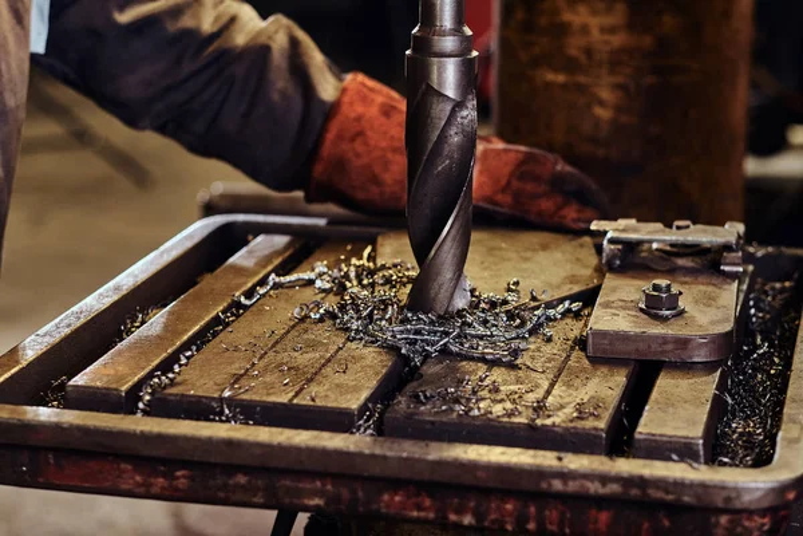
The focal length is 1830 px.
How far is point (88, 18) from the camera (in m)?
1.628
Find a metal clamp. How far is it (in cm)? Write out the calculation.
Position in the image: (672, 244)
Edge pixels: (592, 229), (740, 248)
Size in pixels = √((740 − 592)² + (248 − 229)²) = 149 px
Real size ≈ 12.4 cm
Distance from the camera = focal length × real size ÷ size in pixels = 1830 × 12.4 ÷ 149 = 152.3 cm
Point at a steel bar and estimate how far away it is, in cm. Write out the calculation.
Position in the image: (174, 327)
Edge pixels: (72, 408), (287, 236)
Size in pixels = √((287 − 72)² + (408 − 236)²) = 275 px
Real size ≈ 21.1 cm
Distance from the camera = focal length × real size ÷ size in pixels = 1830 × 21.1 ÷ 275 = 140.4 cm
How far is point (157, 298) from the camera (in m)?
1.549
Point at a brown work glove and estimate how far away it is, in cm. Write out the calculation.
Position in the image: (383, 165)
Edge pixels: (321, 138), (605, 205)
Size in pixels = √((605 − 321)² + (205 − 138)²) = 292 px
Real size ≈ 26.7 cm
Distance from the camera = focal length × real size ÷ size in pixels = 1830 × 26.7 ÷ 292 = 167.3 cm
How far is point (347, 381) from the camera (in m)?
1.307
